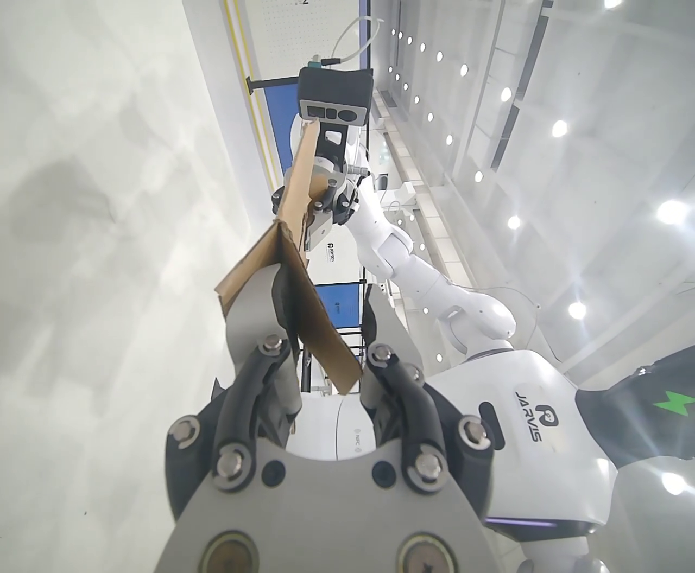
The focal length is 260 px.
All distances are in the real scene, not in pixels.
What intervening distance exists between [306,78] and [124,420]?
36.4cm

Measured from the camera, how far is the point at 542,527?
1.071 ft

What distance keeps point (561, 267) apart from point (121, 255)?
15.252 ft

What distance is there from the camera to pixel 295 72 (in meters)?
2.372

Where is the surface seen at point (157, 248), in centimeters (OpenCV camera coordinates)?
(-21.2, -5.2, 30.9)

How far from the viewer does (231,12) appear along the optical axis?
1987mm

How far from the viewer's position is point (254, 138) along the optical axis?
8.664ft

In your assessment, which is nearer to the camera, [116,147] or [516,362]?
[116,147]

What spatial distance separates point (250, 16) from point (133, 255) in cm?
294.9

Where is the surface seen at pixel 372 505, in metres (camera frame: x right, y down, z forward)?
(0.008, 0.043, 0.051)

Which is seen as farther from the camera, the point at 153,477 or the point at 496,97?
the point at 496,97

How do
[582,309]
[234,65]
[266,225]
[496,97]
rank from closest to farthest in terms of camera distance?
[234,65] < [266,225] < [582,309] < [496,97]

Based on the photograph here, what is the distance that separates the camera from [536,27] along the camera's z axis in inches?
121.62

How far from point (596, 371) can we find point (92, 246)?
4.679m

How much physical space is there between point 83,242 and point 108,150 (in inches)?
3.87

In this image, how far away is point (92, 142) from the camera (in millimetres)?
219

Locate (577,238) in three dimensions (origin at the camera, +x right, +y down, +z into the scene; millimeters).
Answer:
(3159, -681, 3172)

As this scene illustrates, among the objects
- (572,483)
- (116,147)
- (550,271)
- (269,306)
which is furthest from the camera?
(550,271)

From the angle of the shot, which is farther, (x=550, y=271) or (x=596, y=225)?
(x=550, y=271)

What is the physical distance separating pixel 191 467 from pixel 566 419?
0.514m

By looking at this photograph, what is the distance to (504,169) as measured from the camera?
4.194 m

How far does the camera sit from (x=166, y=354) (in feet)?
1.051

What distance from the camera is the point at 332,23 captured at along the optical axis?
2.068 meters
